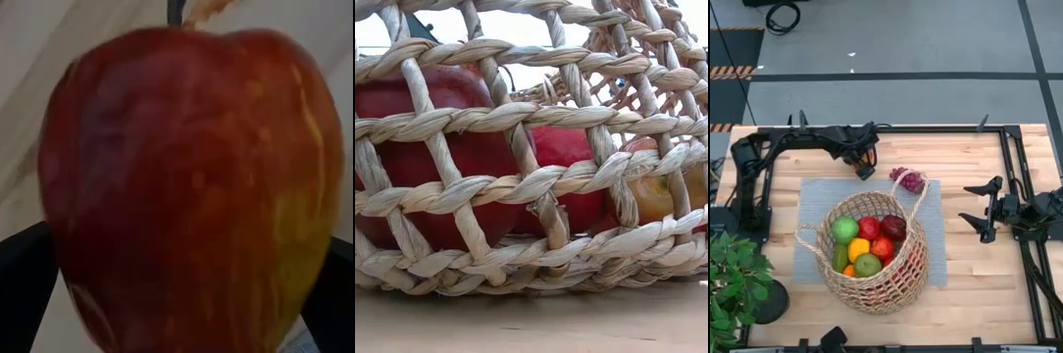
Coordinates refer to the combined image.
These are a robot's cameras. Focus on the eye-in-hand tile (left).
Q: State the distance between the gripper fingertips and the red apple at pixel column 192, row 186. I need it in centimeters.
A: It measures 5.1cm.
